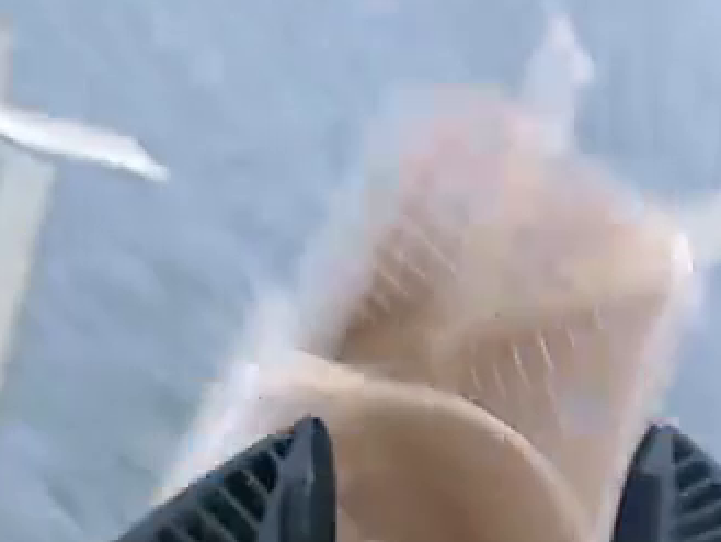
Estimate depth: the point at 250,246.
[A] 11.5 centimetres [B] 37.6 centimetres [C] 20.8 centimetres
[B]
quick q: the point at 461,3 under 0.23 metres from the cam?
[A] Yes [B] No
[B]
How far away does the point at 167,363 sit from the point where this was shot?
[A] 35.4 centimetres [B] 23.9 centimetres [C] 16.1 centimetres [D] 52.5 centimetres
[A]
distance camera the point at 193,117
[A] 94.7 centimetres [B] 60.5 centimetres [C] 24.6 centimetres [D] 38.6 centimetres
[D]
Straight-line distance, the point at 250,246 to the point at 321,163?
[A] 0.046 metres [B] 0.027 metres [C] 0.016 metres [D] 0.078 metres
[A]
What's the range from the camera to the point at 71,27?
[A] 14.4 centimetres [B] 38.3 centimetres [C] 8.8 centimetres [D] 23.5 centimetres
[B]
